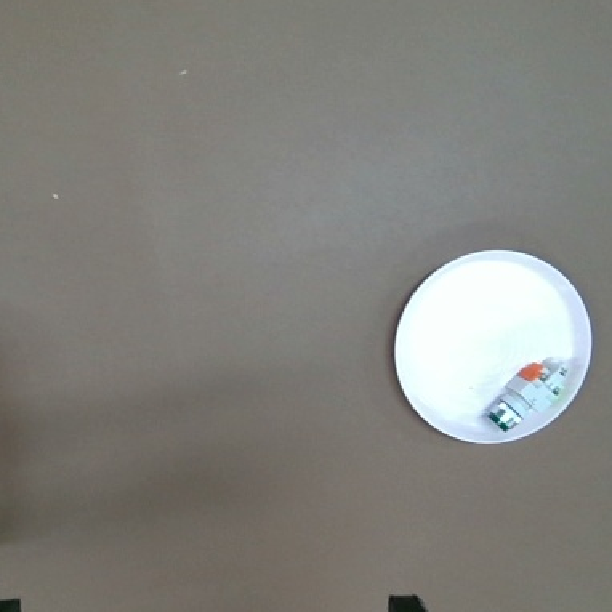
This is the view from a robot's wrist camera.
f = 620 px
- the small white plate_width (meters): 0.186
- the small white plate z-depth (meters): 0.594
